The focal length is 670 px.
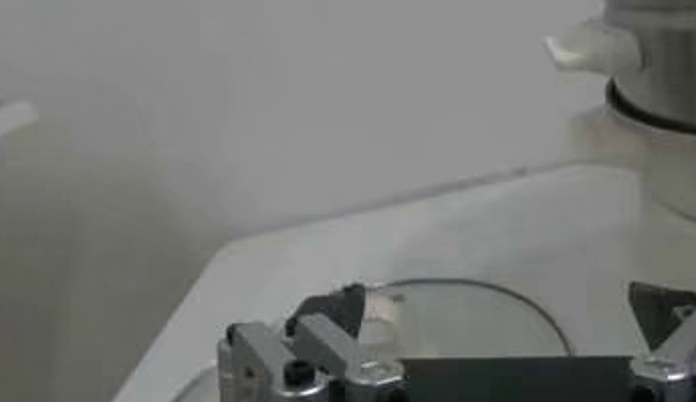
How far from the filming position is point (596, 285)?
486 millimetres

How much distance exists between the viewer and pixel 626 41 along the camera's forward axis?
33.9cm

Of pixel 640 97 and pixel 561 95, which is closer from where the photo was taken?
pixel 640 97

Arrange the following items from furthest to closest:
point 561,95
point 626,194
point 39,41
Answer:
point 39,41, point 561,95, point 626,194

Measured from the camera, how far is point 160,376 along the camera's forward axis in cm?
56.8

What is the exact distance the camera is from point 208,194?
2.610 ft

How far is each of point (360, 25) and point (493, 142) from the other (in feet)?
0.63

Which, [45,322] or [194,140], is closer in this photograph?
[194,140]

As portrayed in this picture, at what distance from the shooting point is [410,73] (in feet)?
2.32

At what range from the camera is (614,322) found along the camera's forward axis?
0.44 metres

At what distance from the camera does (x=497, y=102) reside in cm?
70.5

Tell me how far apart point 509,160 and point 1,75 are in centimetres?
55.9

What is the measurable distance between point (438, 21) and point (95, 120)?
0.39 metres

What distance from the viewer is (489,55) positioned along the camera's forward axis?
68.7 cm

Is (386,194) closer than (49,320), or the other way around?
(386,194)

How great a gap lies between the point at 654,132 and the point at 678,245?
7.3 cm

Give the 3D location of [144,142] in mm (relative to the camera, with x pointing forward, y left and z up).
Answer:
(781, 221, 67)

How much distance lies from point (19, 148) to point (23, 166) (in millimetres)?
22

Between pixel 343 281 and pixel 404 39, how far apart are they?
0.855 feet

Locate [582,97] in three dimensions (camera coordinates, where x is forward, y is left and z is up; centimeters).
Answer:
(69.0, -25.5, 11.1)

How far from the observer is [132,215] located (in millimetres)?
818

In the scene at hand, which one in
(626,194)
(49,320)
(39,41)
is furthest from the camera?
(49,320)

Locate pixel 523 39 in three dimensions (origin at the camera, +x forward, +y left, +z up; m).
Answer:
(0.675, -0.186, 0.170)
